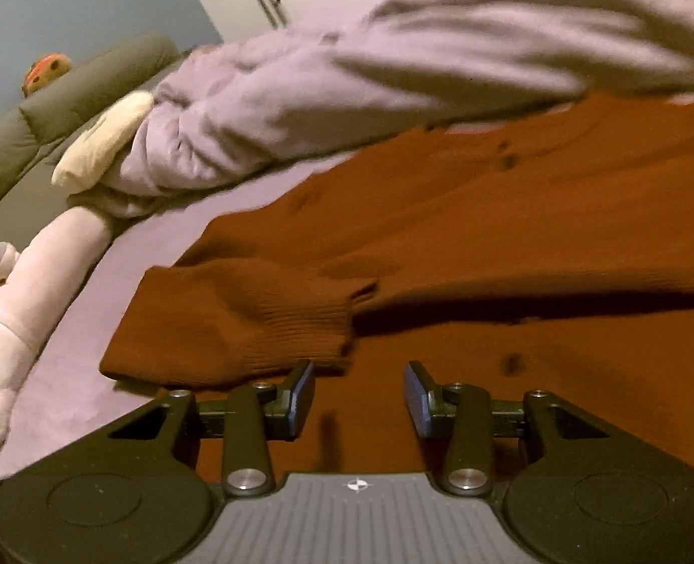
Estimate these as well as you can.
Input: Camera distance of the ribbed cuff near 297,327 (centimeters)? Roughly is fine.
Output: 22 cm
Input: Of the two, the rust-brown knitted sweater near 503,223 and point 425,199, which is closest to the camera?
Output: the rust-brown knitted sweater near 503,223
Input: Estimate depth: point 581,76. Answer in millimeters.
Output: 257 mm
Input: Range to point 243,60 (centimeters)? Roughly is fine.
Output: 72 cm
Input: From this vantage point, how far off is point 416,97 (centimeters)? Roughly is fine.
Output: 34 cm
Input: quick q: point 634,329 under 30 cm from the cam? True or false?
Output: true
